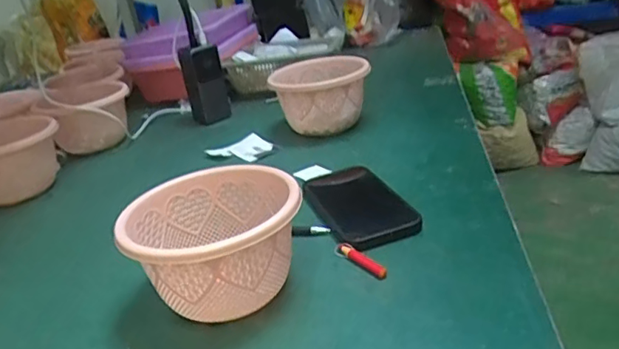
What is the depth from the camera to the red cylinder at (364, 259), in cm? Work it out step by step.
Edge pixels: (338, 245), (386, 276)
Actual span parallel to the image plane ≈ 5.0 cm
Apparent span = √((386 − 338)² + (276 − 245)²) = 57 px
Focal length ≈ 540 px
Distance from the camera = focal length × actual span ÷ apparent span = 540 × 5.0 ÷ 57 = 47.4 cm
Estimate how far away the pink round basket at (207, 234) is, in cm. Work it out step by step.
Edge pixels: (114, 240), (292, 240)
Actual span parallel to the image plane ≈ 15.1 cm
Apparent span = 292 − 114 = 178 px
Distance from the camera = focal length × actual span ÷ apparent span = 540 × 15.1 ÷ 178 = 45.8 cm
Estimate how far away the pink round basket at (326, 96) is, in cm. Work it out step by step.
Edge pixels: (267, 82), (364, 82)
Actual span parallel to the image plane ≈ 14.3 cm
Apparent span = 364 − 267 = 97 px
Distance from the camera = focal length × actual span ÷ apparent span = 540 × 14.3 ÷ 97 = 79.6 cm
